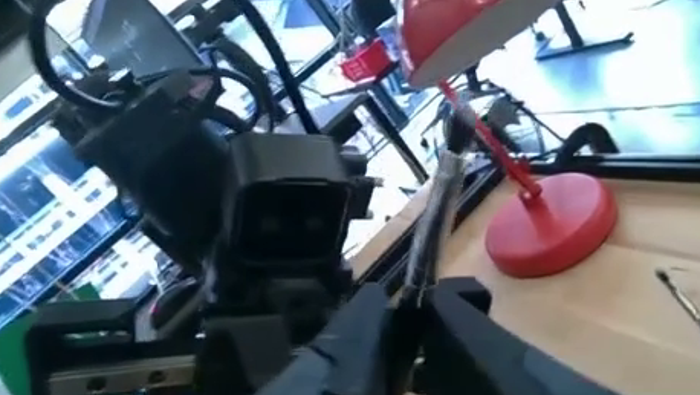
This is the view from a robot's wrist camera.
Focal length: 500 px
camera to the spot at pixel (587,267) distance pls
a: 0.48 m
b: 0.81 m
c: 1.35 m
a
what is distance of the spot at pixel (320,74) to the camera
a: 2.50 m
b: 3.55 m
c: 1.76 m
d: 5.05 m
b
Hey, which is nearer the camera, the spot at pixel (321,274) or the spot at pixel (11,308)?
a: the spot at pixel (11,308)
b: the spot at pixel (321,274)
b
Verify: the spot at pixel (531,84) has smaller depth from the camera than the spot at pixel (234,175).
a: No
b: Yes
a
Under 2 m from the camera, the spot at pixel (83,239)?
a: No
b: Yes
a
